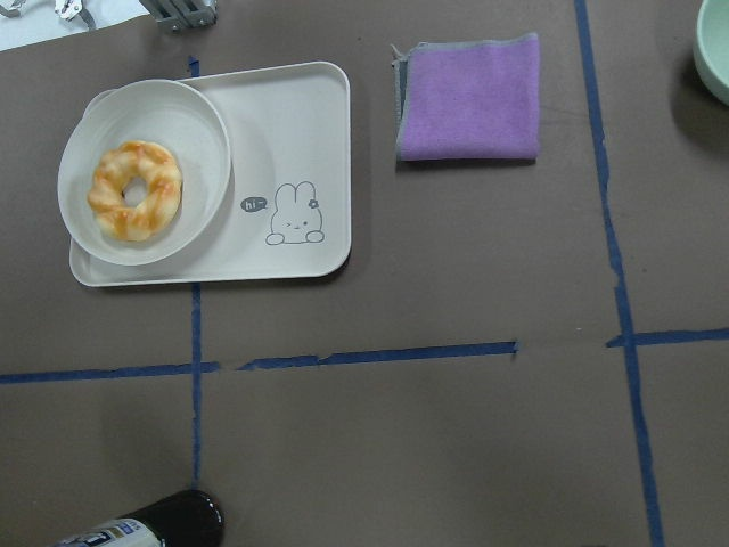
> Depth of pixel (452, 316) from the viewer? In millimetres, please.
approx. 473 millimetres
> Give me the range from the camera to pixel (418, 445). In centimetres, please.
approx. 46.1 centimetres
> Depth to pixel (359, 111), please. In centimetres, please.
approx. 52.8 centimetres
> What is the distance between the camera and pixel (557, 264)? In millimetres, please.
approx. 461 millimetres
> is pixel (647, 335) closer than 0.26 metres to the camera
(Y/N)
N
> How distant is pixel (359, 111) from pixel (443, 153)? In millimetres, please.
approx. 104 millimetres
